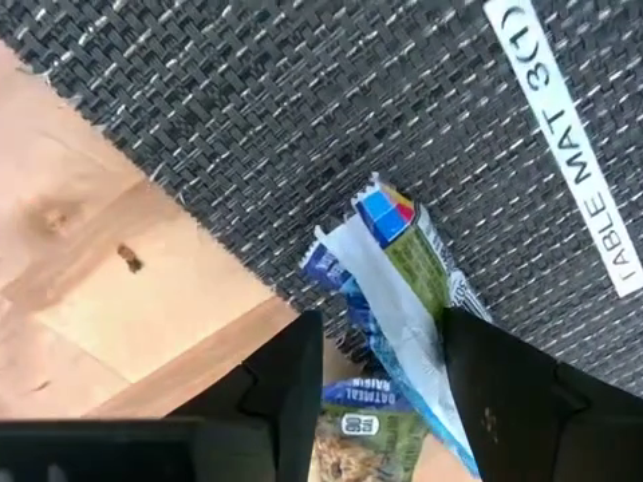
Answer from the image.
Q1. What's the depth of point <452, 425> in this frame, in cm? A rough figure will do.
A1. Around 11 centimetres.

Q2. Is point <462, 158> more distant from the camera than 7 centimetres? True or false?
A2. True

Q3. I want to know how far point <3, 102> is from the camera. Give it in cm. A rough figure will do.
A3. It's 10 centimetres away.

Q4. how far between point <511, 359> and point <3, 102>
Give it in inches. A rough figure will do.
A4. Best guess: 5 inches.

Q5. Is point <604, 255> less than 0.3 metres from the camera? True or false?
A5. True

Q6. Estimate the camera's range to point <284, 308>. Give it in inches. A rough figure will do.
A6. The camera is 6 inches from point <284, 308>.

